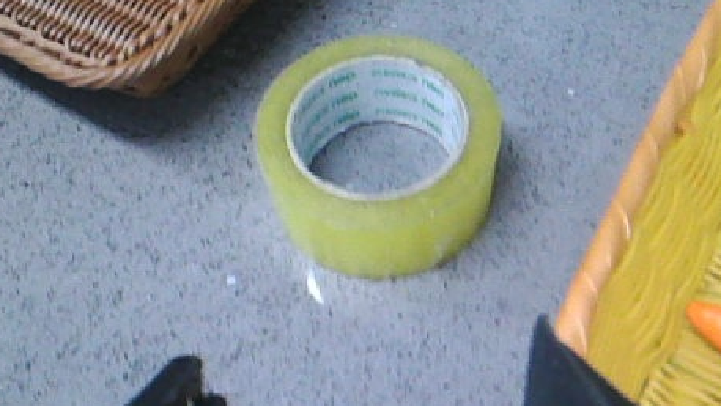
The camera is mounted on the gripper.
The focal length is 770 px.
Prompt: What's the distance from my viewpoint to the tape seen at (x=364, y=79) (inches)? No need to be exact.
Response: Roughly 15 inches from the viewpoint.

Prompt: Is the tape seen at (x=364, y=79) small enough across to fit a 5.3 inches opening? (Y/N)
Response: Y

